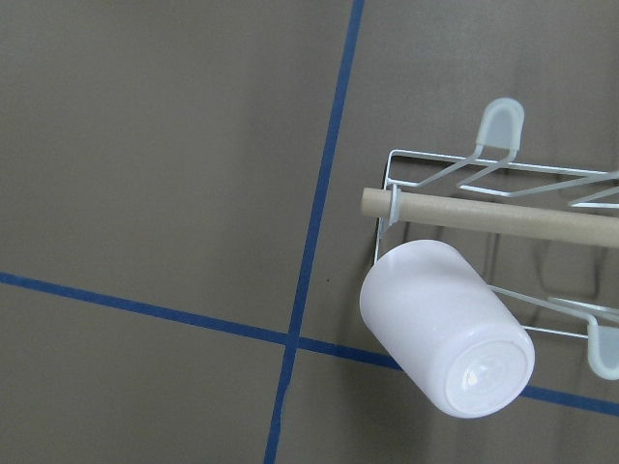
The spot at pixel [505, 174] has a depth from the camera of 37.0cm.
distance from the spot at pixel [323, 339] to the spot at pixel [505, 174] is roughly 20.5cm
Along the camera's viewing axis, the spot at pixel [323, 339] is 38.0cm out.
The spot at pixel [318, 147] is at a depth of 39.3cm.
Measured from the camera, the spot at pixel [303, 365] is 38.1cm away.
